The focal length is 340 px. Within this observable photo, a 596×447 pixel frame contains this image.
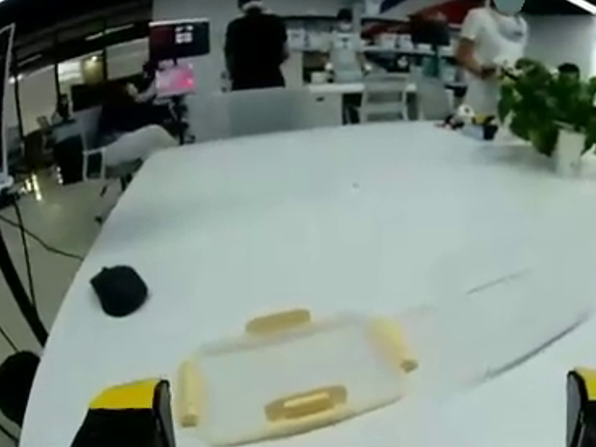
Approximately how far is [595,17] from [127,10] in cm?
737.0

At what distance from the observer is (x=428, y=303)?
0.34 metres

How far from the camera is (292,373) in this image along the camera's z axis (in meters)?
0.28

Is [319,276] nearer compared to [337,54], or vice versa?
[319,276]

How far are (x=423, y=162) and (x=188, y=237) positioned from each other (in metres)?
0.56

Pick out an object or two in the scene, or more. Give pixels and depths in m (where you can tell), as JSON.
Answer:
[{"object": "big white oval desk", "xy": [327, 204], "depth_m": 0.587}, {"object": "stand", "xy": [13, 277]}]

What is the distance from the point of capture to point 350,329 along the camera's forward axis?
0.32 metres

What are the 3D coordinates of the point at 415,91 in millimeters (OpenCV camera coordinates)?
(978, -1153, 2697)

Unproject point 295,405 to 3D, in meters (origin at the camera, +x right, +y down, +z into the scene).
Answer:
(-0.007, 0.126, 0.216)

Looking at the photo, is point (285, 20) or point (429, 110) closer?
point (429, 110)

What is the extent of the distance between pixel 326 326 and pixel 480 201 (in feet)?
1.32

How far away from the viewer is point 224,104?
3.829 feet

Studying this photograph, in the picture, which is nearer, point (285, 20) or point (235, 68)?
point (235, 68)

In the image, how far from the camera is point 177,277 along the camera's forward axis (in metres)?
0.43

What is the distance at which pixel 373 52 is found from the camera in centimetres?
463.7

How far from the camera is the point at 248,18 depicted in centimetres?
218.7

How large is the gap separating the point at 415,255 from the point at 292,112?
0.90 metres

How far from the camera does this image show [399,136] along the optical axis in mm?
1032
